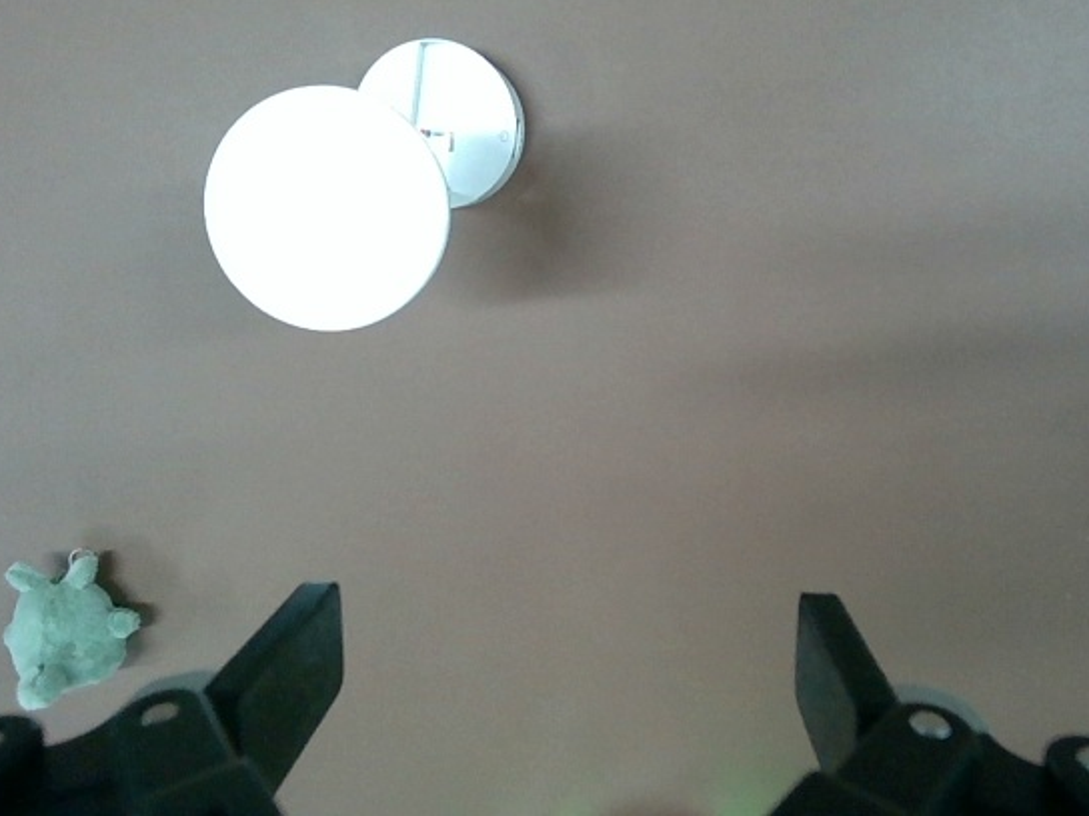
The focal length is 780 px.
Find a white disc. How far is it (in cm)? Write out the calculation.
Location: (325, 195)
Opposite edges: (237, 120), (413, 295)
Size in the image = sqrt((413 - 237)^2 + (295 - 120)^2) = 248 px
True size ≈ 11.5 cm
Depth = focal length * true size / size in the image = 780 * 11.5 / 248 = 36.2 cm
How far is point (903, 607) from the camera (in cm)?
64.2
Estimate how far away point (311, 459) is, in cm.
63.4
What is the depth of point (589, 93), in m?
0.57
